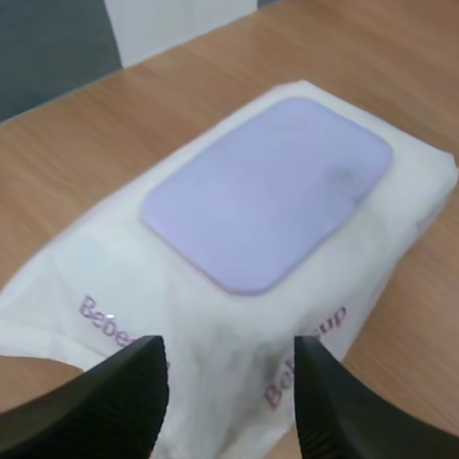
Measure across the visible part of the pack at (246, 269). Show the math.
True size: about 11.9 cm
Endpoints: (124, 186), (352, 342)
Apparent size = sqrt((352 - 124)^2 + (342 - 186)^2) = 276 px
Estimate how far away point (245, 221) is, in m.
0.156
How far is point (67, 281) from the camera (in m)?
0.160
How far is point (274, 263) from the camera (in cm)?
14.6
